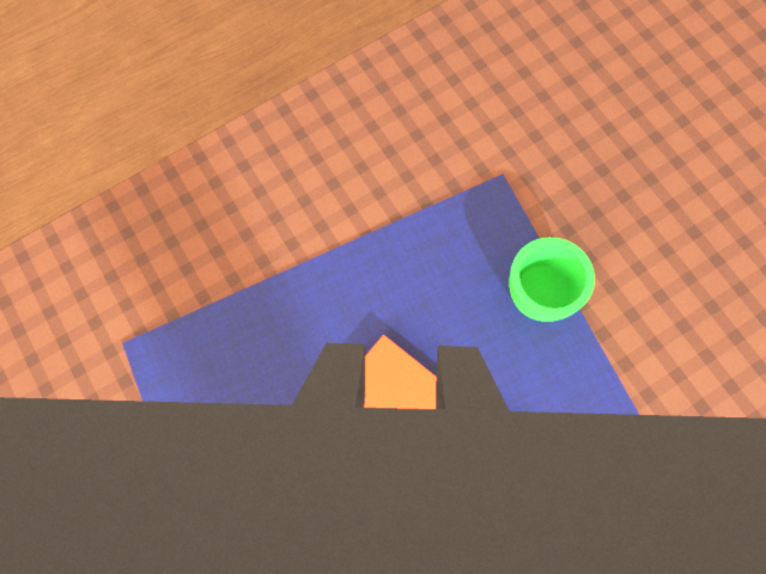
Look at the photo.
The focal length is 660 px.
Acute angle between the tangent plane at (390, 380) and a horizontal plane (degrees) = 0
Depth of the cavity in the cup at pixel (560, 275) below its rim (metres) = 0.028
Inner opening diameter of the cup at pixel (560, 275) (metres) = 0.039
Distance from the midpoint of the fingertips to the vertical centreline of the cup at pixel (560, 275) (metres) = 0.128
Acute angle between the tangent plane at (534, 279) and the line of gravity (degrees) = 90
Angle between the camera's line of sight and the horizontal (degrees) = 74
